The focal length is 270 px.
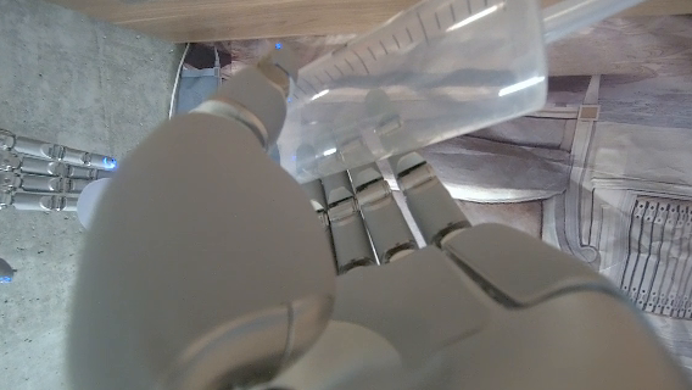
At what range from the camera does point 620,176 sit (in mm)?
491

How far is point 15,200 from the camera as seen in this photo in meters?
0.304

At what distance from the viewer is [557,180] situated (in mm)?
516

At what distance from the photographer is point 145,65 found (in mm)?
836

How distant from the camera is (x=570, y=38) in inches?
19.66

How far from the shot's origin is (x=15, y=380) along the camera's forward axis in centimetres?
66.1

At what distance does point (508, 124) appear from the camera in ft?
1.767

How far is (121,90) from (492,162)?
0.999 meters

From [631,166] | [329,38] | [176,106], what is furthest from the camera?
[176,106]

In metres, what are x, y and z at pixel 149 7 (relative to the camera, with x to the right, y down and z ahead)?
(-0.439, -0.382, 0.603)

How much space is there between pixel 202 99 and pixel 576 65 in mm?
925

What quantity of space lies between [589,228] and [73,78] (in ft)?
3.922

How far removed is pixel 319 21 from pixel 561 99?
48.5 cm

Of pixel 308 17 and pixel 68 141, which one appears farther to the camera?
pixel 68 141

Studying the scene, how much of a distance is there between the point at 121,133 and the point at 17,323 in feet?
1.680

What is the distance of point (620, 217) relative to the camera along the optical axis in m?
0.493

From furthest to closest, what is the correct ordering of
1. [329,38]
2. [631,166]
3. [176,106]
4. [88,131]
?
[176,106] > [88,131] > [329,38] > [631,166]

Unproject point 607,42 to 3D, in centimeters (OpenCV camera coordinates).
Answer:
(43.4, -23.4, 47.7)

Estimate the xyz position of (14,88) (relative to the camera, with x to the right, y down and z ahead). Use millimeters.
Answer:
(-747, -220, 596)

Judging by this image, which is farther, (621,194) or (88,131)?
(88,131)

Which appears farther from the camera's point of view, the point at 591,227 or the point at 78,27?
the point at 78,27

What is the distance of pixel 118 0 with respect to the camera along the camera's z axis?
1.899 ft

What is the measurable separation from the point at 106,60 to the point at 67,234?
456 mm
